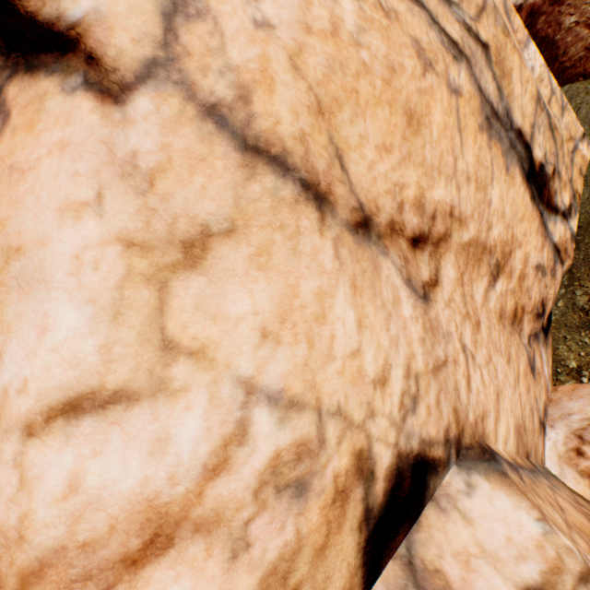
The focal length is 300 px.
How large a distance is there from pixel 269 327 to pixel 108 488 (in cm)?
129

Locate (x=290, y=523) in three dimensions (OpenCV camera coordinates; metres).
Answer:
(-0.03, 1.51, 1.95)

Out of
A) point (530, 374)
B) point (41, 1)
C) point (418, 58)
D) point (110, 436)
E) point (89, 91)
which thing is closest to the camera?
point (110, 436)

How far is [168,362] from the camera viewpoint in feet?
6.07

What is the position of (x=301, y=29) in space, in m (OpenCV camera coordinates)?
(0.07, -2.52, 2.79)

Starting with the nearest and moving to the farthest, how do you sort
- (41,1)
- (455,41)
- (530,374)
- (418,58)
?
(41,1) → (418,58) → (455,41) → (530,374)

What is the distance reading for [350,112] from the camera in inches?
117

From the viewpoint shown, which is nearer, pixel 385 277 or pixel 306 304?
pixel 306 304

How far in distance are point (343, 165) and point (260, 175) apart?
1.03 metres

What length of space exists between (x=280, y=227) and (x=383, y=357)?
1.51 meters

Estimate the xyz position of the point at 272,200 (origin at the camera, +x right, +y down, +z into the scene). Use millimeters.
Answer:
(-175, -731, 2283)

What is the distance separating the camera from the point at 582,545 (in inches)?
131

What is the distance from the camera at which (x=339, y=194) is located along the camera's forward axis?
2748 millimetres

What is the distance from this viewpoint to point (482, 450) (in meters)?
3.46

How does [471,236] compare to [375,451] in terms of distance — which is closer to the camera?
[375,451]

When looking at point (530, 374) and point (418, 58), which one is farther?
point (530, 374)

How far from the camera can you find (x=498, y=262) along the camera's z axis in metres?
5.32

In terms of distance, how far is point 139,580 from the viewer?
163 centimetres

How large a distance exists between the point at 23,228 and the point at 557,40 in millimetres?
17217

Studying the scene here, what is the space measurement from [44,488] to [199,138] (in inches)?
91.4

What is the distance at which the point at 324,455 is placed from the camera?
2121 millimetres

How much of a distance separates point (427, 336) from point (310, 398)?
183cm

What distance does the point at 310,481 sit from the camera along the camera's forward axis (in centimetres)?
204
